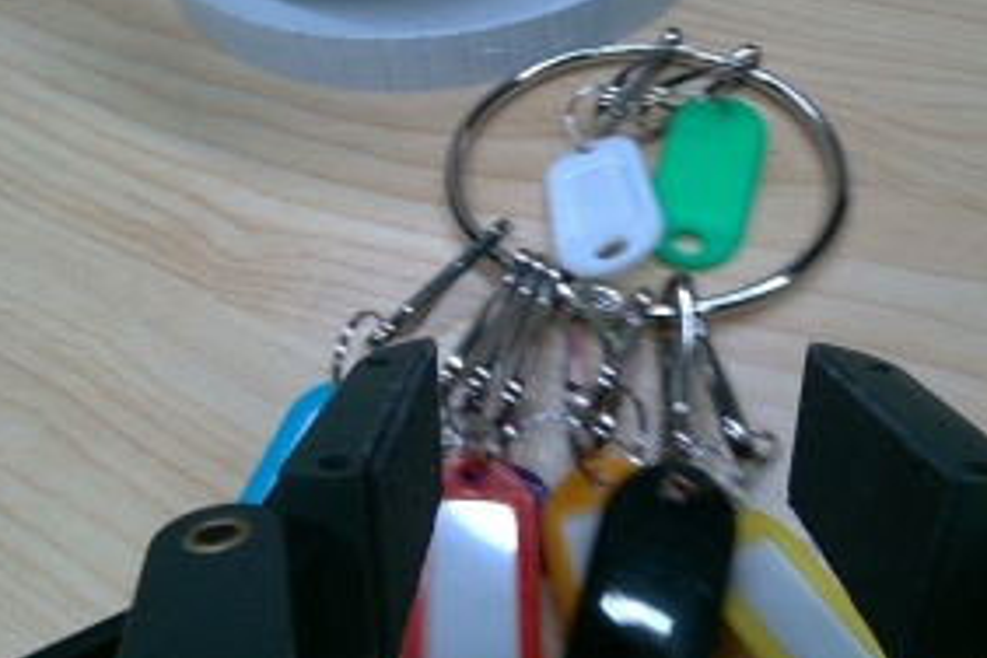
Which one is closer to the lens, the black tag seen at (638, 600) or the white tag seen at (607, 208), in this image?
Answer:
the black tag
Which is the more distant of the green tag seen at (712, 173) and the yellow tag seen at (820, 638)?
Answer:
the green tag
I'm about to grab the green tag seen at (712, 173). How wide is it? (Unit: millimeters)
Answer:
22 mm
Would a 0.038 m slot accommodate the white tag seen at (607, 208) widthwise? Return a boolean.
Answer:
true
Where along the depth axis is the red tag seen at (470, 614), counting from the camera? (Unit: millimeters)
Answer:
113 mm
